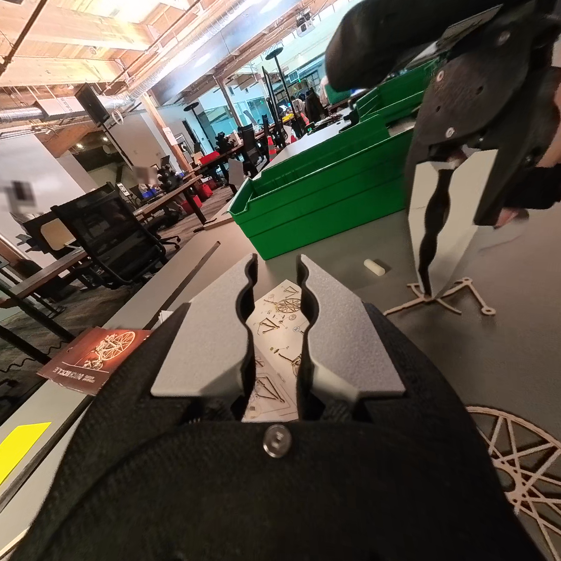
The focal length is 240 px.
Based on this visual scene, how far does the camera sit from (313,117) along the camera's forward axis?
375.3cm

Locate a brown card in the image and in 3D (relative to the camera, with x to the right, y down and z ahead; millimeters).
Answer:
(94, 358), at (-269, 112, 340)

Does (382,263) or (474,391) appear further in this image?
(382,263)

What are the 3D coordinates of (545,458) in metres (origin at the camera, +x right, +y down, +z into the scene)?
(0.127, 0.085, 0.112)

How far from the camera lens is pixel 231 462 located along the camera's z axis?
0.047m

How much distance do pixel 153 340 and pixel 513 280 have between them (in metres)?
0.255

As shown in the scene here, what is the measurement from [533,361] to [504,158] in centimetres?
12.1

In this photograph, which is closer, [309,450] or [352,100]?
[309,450]

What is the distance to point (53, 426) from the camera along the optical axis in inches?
11.43

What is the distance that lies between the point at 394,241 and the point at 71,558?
0.323 meters

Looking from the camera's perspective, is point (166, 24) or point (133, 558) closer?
point (133, 558)

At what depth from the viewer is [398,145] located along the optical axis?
283 millimetres

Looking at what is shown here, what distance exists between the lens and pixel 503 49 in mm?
121

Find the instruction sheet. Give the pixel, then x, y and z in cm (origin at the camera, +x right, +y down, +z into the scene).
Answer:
[279, 321], at (-0.1, 4.7, 26.5)

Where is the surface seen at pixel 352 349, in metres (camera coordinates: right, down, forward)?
(0.023, 0.022, 0.076)

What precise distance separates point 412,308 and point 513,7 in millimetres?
184

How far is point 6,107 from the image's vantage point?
4344mm

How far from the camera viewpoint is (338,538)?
0.126 ft

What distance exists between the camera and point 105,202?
1.727 meters
